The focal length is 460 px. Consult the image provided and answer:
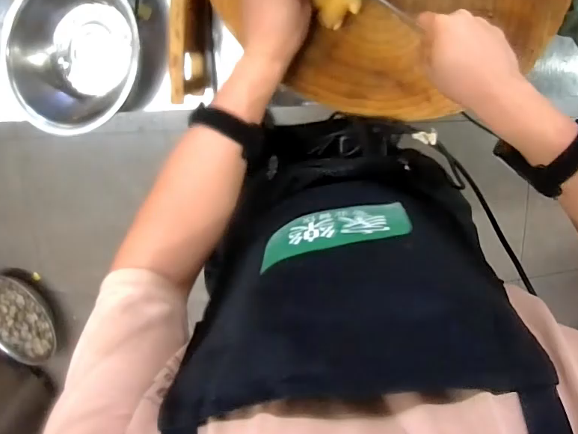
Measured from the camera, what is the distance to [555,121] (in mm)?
316

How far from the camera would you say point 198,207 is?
36.4cm

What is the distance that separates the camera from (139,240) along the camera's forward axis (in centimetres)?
34.7

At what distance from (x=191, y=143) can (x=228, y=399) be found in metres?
0.224

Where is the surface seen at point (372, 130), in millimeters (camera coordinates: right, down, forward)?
(89, -92, 477)

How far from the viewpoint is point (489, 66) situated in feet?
1.090

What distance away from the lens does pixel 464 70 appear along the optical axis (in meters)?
0.342

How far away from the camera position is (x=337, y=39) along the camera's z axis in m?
0.459

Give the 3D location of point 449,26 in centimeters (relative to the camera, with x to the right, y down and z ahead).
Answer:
(13.3, -15.8, 34.4)

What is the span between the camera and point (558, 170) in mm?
330

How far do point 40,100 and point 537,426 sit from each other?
0.608 meters

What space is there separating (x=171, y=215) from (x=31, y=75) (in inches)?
14.01

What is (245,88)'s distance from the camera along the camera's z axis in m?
0.411

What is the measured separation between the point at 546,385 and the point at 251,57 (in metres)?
0.359

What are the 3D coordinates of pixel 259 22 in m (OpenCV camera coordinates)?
(-0.030, -0.177, 0.398)

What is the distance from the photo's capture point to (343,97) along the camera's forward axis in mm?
492
